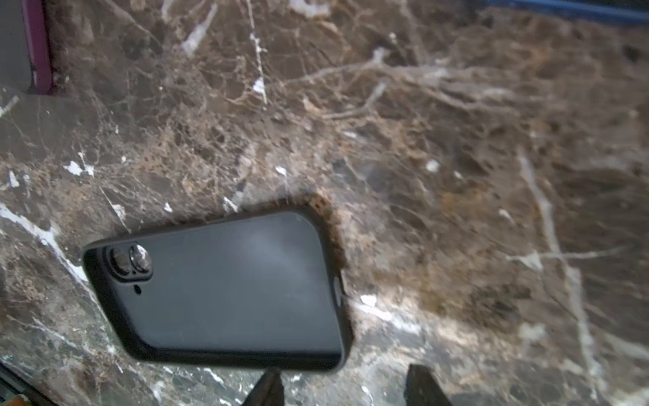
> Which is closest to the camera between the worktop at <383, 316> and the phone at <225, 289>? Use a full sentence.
Of the worktop at <383, 316> and the phone at <225, 289>, the camera is closer to the worktop.
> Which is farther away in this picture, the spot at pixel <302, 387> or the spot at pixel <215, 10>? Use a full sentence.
Comparing the spot at pixel <215, 10> and the spot at pixel <302, 387>, the more distant object is the spot at pixel <302, 387>.
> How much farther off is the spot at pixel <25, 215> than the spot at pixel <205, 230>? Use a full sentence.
The depth of the spot at pixel <25, 215> exceeds that of the spot at pixel <205, 230> by 58 mm.
